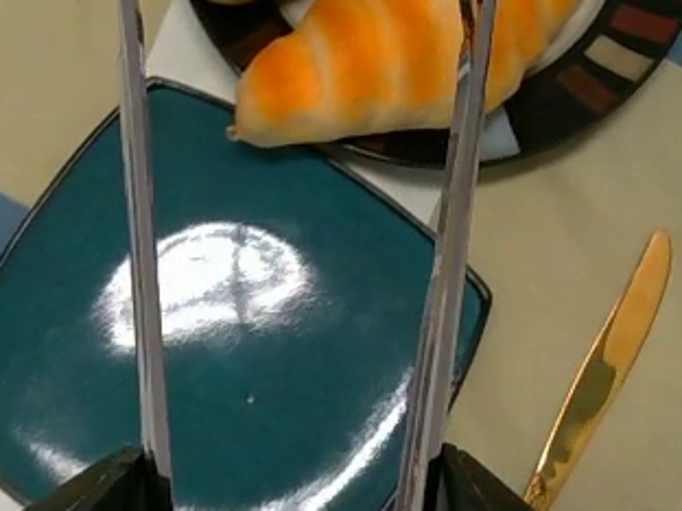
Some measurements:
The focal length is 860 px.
| the spot at pixel x=121, y=505 z-depth | 123 mm |
| straight-line distance the spot at pixel x=3, y=156 to the spot at pixel x=608, y=116 | 260 mm |
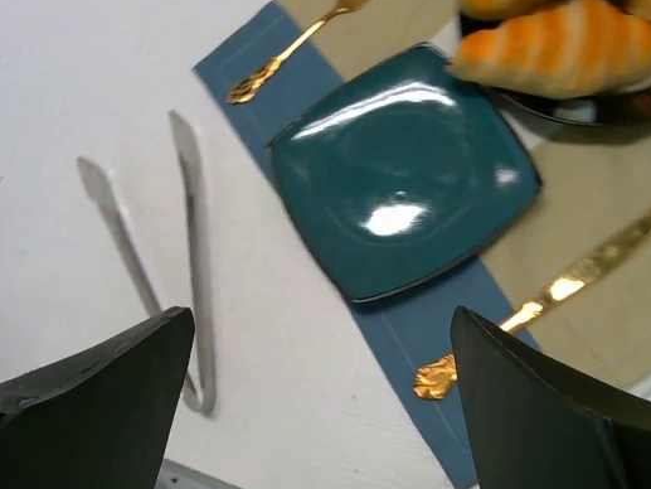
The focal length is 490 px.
| the spot at pixel x=64, y=146 z-depth | 545 mm |
| straight-line distance the spot at pixel x=440, y=236 to the spot at pixel x=443, y=279 | 33 mm |
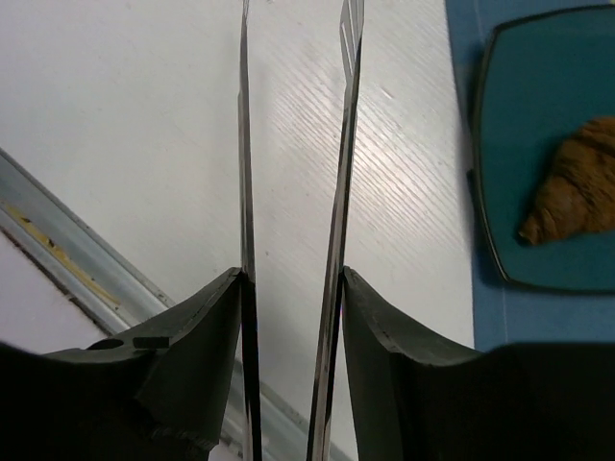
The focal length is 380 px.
| the spot at pixel x=57, y=312 z-depth | 261 mm |
| straight-line distance the spot at pixel x=104, y=262 to the spot at pixel x=57, y=312 | 47 mm |
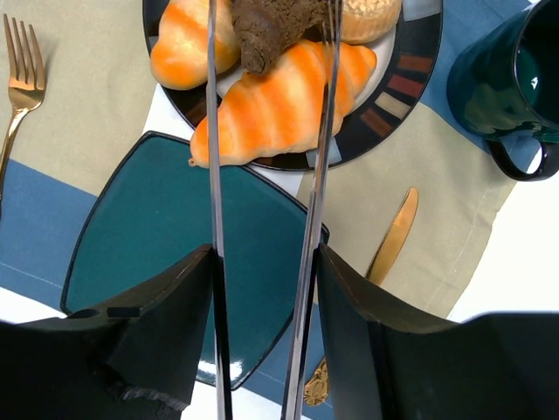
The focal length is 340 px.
| the spot at pixel x=111, y=289 z-depth | 283 mm |
| straight-line distance the spot at pixel x=471, y=82 to the spot at pixel x=210, y=177 | 212 mm |
